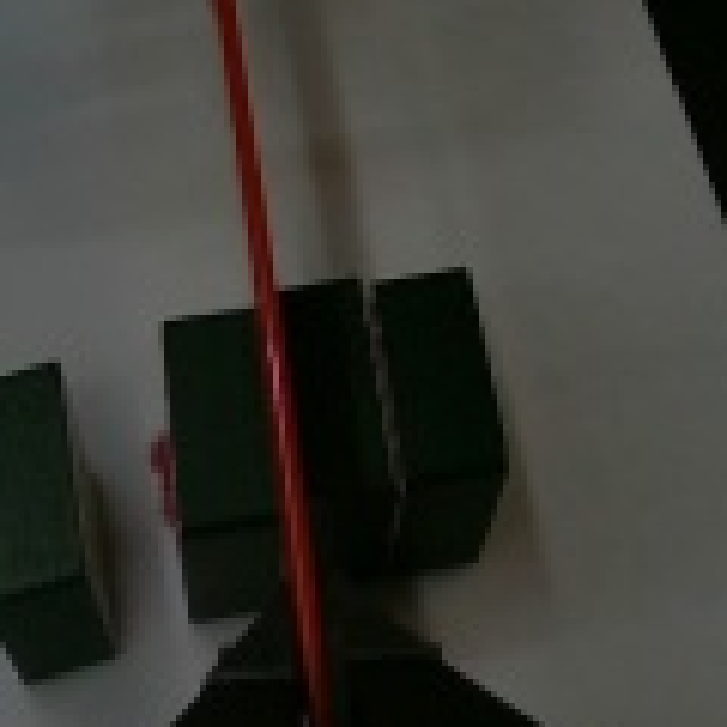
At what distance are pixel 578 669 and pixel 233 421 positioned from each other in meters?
0.079

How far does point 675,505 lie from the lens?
7.89 inches

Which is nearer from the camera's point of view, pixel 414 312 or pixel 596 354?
pixel 414 312

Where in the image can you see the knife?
(269, 305)

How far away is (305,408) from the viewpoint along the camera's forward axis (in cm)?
16.4

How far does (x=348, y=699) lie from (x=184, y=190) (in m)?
0.139

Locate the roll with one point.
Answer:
[257, 233]

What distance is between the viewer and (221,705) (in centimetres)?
10.2

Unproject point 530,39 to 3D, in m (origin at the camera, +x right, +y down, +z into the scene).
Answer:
(0.042, -0.061, 0.250)

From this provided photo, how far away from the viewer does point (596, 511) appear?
0.653 ft

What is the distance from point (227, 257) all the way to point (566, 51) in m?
0.096

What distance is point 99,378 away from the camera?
8.09 inches

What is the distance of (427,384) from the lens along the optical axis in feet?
0.550

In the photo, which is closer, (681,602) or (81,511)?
(81,511)

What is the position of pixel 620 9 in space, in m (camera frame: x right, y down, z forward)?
(0.066, -0.067, 0.256)

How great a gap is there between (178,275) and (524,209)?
0.269 ft

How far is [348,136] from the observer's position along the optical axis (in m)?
0.235

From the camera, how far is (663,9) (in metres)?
0.257

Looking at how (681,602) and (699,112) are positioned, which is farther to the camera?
(699,112)
